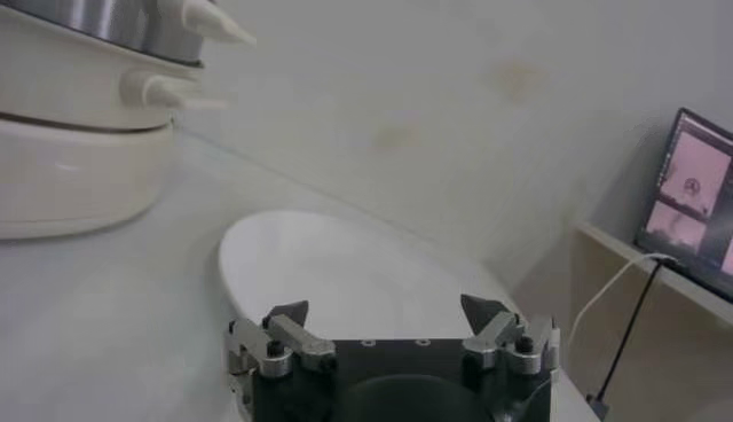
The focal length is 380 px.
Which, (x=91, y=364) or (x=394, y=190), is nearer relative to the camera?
(x=91, y=364)

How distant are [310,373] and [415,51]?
1.975 ft

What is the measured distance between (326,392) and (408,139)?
0.58m

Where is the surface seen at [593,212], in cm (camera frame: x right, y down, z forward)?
(44.0, -1.0, 73.5)

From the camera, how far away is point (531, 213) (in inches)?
28.70

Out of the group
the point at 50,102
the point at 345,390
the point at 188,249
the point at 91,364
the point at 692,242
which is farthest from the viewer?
the point at 692,242

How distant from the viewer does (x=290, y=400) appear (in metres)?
0.13

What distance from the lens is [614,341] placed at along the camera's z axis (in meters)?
0.61

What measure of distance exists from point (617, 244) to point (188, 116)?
2.486 feet

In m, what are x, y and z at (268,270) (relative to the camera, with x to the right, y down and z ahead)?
(-0.093, 0.048, 0.349)

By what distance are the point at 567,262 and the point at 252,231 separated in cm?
65.0

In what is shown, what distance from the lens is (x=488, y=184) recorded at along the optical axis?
707mm

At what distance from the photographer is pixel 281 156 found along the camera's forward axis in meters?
0.67

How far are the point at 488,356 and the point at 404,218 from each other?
0.57 m

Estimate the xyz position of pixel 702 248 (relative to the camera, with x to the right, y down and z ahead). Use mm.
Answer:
(582, 53, 652)

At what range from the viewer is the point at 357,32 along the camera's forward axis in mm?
622

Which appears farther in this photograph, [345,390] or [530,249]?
[530,249]

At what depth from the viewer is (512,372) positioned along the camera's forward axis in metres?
0.15

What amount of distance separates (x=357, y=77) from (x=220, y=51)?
0.23 meters

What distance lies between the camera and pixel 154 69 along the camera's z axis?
0.26 m

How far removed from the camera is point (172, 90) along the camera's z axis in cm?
26.0

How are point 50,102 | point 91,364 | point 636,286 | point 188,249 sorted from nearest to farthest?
point 91,364, point 50,102, point 188,249, point 636,286

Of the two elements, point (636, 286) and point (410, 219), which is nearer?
point (636, 286)
